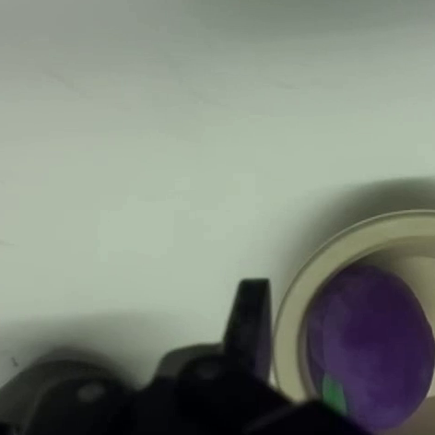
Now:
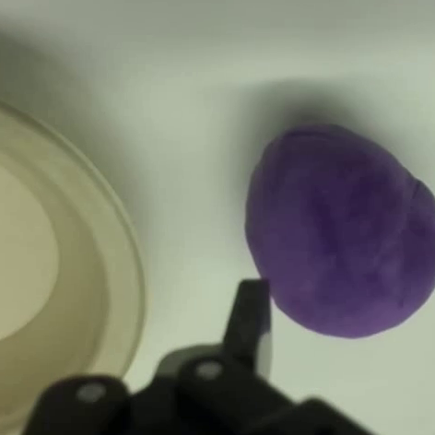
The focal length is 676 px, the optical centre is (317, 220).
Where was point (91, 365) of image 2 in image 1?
out of view
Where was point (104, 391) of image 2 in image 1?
on the gripper
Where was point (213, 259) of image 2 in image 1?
out of view
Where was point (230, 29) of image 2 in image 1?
out of view
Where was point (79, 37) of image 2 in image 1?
out of view
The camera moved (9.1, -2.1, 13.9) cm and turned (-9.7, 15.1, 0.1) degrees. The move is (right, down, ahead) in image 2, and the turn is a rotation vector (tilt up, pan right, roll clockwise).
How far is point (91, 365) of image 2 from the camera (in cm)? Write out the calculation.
In image 1: out of view, so can't triangulate
Estimated depth ≈ 25.2 cm
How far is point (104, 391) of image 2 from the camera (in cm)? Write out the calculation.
In image 1: it moves with the camera, so can't triangulate
Estimated depth ≈ 10.9 cm
